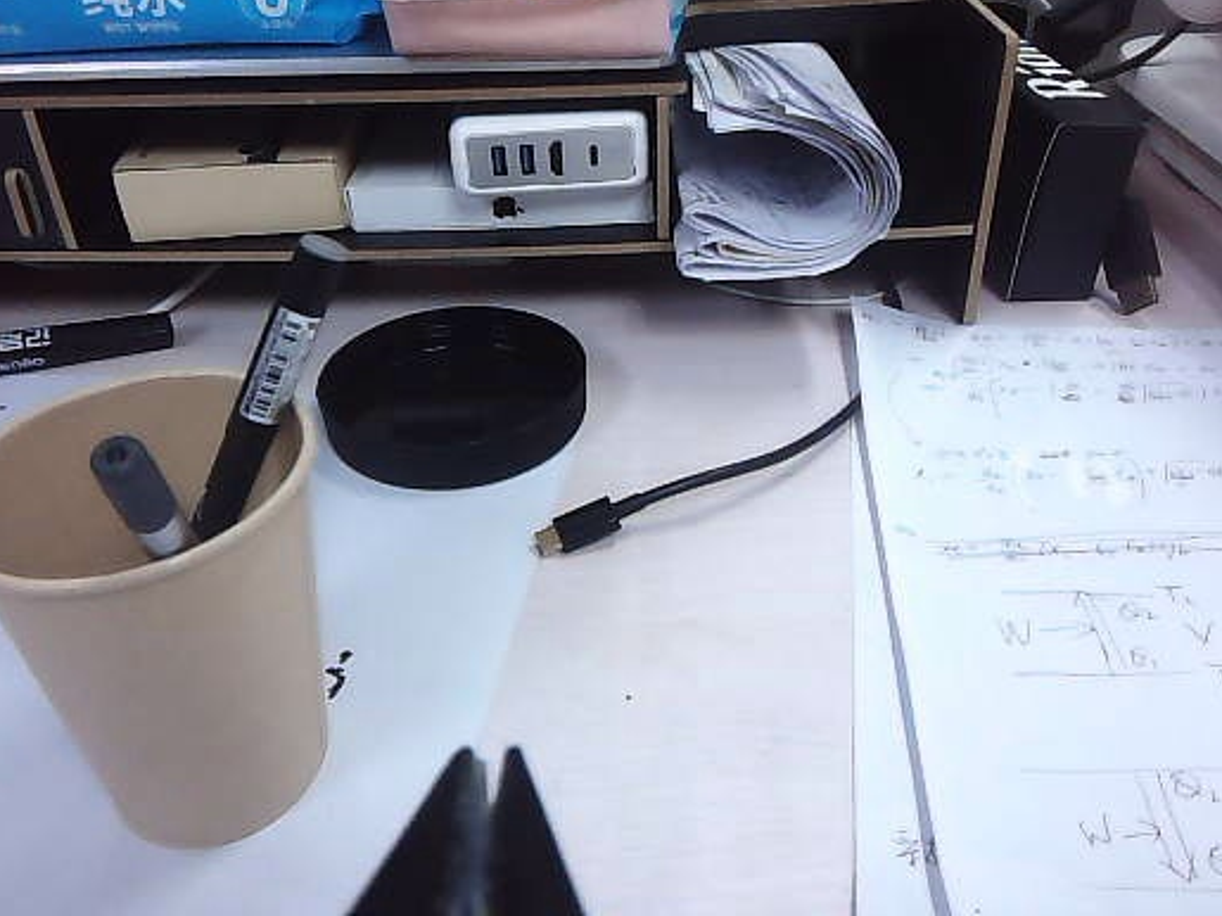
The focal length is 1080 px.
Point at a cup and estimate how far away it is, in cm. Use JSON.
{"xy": [174, 665], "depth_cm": 21.1}
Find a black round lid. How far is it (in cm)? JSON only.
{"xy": [454, 395], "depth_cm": 40.7}
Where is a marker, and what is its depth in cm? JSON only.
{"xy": [312, 276], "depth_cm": 22.2}
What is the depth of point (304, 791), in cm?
26.4
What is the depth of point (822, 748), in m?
0.270
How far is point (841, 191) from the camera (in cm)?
40.6
